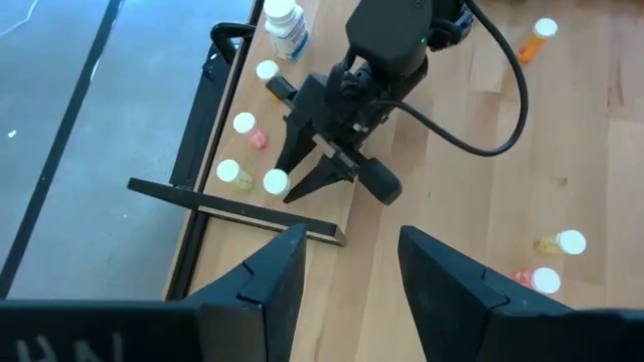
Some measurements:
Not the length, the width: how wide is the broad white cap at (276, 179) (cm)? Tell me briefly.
Maybe 2.7 cm.
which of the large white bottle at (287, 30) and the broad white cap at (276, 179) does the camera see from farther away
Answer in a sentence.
I'd go with the large white bottle.
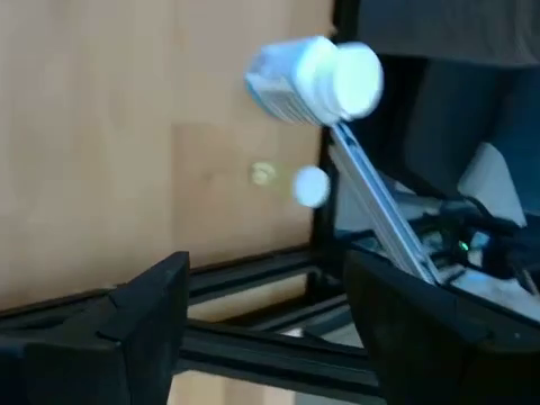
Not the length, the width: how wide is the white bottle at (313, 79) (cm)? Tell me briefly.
Maybe 5.1 cm.
